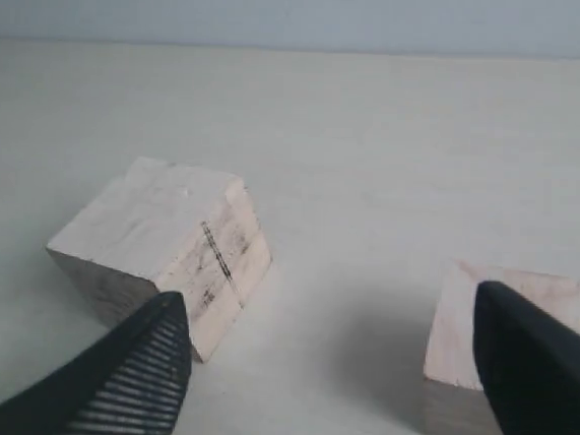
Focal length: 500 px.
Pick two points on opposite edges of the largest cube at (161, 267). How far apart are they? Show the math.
Real size ≈ 11.9 cm
Endpoints: (105, 322), (244, 188)
Apparent size = √((244 - 105)² + (322 - 188)²) = 193 px
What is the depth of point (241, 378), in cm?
27.6
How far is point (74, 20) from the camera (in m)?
0.701
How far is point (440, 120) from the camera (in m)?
0.429
